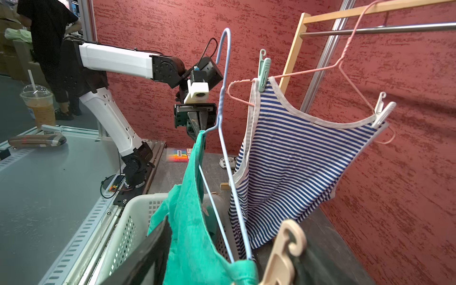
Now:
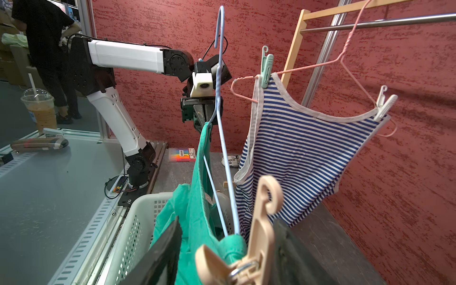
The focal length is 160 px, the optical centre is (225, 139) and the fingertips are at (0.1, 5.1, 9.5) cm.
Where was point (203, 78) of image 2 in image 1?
[199, 88]
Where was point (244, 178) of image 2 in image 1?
[239, 181]
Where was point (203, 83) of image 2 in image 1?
[199, 92]
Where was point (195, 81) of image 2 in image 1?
[191, 90]
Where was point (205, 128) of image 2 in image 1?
[200, 137]
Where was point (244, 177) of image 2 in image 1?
[240, 180]
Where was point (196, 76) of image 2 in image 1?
[192, 85]
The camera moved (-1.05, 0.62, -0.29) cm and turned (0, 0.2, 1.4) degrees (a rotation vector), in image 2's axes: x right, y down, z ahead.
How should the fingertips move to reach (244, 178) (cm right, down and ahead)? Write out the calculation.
In image 1: (239, 181)
Lens distortion: small
Corrected for the turn = (239, 181) rotated by (0, -0.2, -1.4) degrees = (239, 181)
Disparity in x = 239 - 244 = -5 px, too small to triangulate
Depth: about 35.9 cm
Right of the camera: about 4.3 cm
Down from the camera: about 8.0 cm
Offset = (right, down, depth) - fingertips = (4.3, 8.0, 35.9) - (0.1, 5.1, 9.5) = (4.2, 2.9, 26.4) cm
Between the fingers? no
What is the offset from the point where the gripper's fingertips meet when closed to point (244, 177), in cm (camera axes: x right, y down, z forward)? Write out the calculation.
In image 1: (240, 180)
Lens distortion: small
Corrected for the turn = (240, 180) rotated by (0, -0.2, -1.4) degrees = (240, 180)
Disparity in x = 240 - 244 = -4 px, too small to triangulate
Depth: about 35.9 cm
Right of the camera: about 4.4 cm
Down from the camera: about 7.9 cm
Offset = (right, down, depth) - fingertips = (4.4, 7.9, 35.9) - (0.1, 5.1, 9.5) = (4.3, 2.8, 26.4) cm
Between the fingers? no
